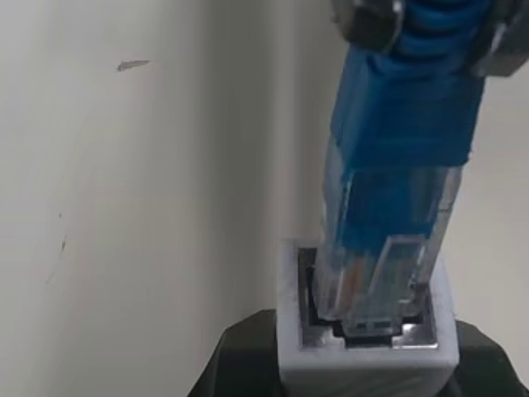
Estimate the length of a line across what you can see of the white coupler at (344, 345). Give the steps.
Real size ~ 2.1 cm
Edges: (278, 345), (458, 345)
Apparent size = 458 - 278 = 180 px
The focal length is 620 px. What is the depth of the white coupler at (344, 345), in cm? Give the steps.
Distance = focal length * real size / apparent size = 620 * 2.1 / 180 = 7.2 cm
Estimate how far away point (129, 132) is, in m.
0.12
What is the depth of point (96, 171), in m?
0.12
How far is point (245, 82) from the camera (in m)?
0.13
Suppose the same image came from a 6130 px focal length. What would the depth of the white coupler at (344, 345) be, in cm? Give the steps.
Distance = focal length * real size / apparent size = 6130 * 2.1 / 180 = 71.5 cm
